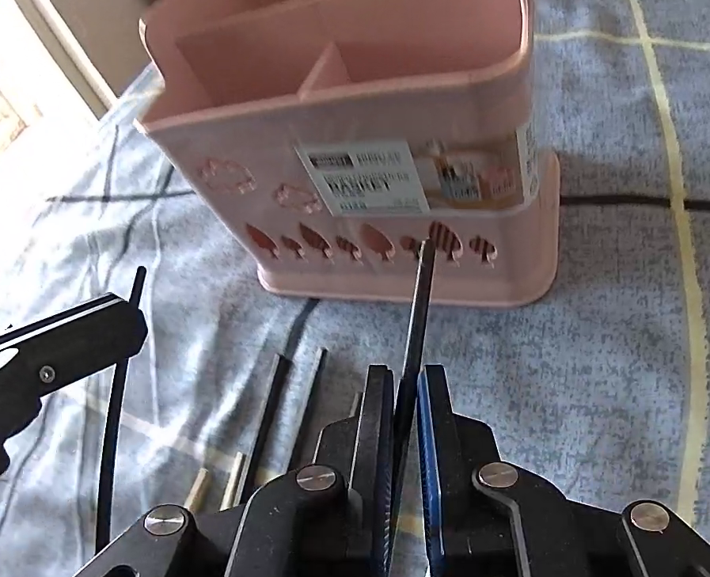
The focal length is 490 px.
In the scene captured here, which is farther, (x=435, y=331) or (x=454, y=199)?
(x=435, y=331)

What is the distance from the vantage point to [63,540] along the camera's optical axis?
0.204 metres

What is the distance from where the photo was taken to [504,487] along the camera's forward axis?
0.245 ft

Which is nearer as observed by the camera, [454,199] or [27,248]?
[454,199]

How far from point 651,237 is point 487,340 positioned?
0.284ft

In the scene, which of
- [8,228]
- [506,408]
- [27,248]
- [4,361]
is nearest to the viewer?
[4,361]

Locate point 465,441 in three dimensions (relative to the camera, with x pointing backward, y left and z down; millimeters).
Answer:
(-91, -21, 30)

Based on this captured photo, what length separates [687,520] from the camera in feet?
0.396

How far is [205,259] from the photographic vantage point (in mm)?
276

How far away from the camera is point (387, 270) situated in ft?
0.674

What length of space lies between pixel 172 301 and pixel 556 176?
216mm

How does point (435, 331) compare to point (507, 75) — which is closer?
point (507, 75)

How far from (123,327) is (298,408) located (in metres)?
0.085

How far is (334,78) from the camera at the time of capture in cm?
16.3

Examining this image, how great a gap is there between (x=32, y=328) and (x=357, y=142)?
117 mm

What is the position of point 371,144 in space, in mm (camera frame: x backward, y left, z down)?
(-144, -5, -44)

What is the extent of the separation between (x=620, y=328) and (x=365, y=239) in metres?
0.107

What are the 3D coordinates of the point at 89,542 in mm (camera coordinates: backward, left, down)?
(-198, 138, 131)

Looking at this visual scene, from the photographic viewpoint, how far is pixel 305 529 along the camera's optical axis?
71 millimetres

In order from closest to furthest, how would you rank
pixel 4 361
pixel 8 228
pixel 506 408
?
pixel 4 361, pixel 506 408, pixel 8 228

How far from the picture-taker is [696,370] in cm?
14.6

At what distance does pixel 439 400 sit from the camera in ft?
0.337

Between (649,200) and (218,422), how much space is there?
223 mm
